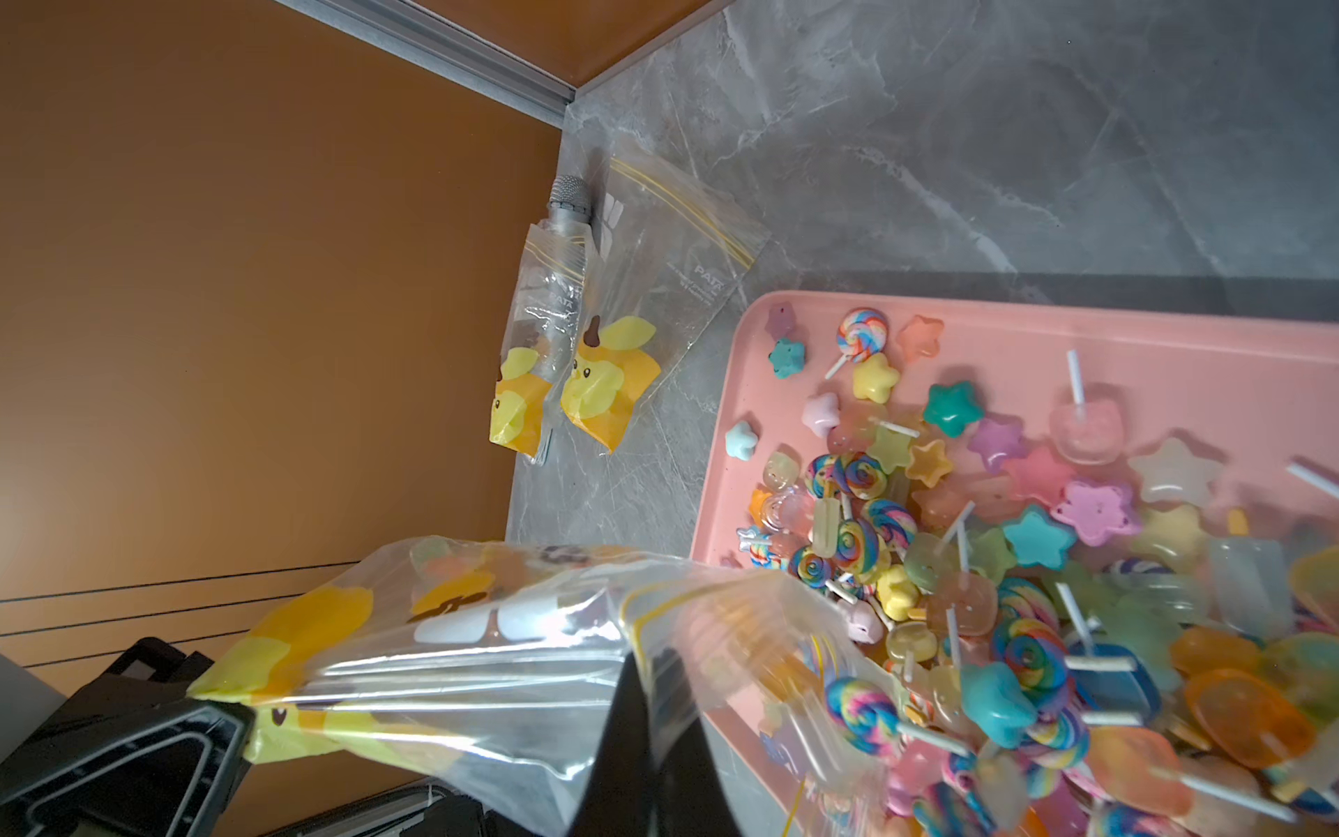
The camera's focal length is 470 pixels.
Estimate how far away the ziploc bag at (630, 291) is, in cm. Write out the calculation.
True size ≈ 19.4 cm
Edges: (562, 407), (697, 181)
Apparent size = sqrt((697 - 562)^2 + (407 - 181)^2) = 263 px
Distance from the camera = focal length * true size / apparent size = 470 * 19.4 / 263 = 34.7 cm
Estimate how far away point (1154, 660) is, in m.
0.150
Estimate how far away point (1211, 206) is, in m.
0.161
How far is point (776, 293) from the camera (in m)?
0.292
